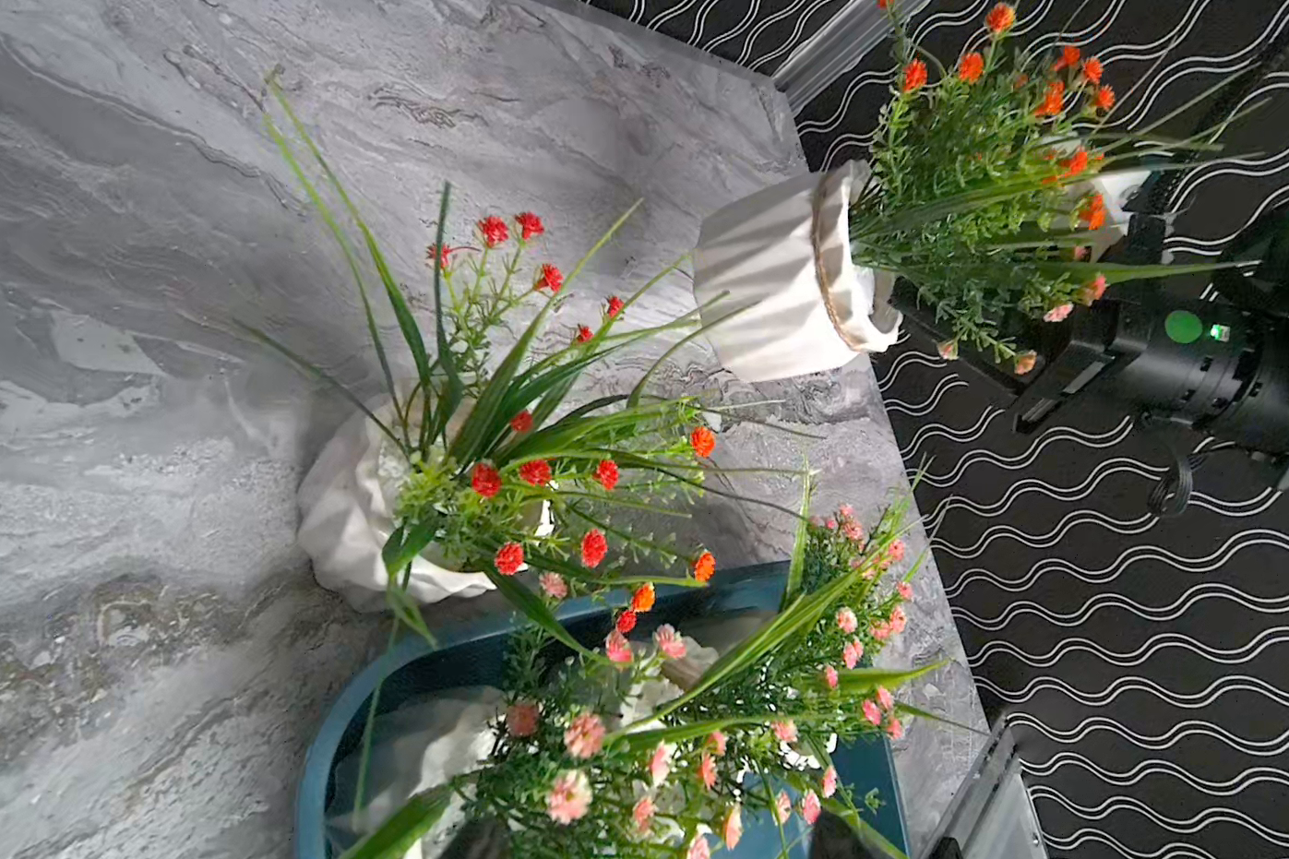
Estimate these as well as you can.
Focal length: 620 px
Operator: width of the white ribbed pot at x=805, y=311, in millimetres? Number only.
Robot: 81
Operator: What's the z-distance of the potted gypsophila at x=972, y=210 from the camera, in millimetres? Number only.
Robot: 273
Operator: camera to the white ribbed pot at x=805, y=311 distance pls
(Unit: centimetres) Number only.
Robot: 31
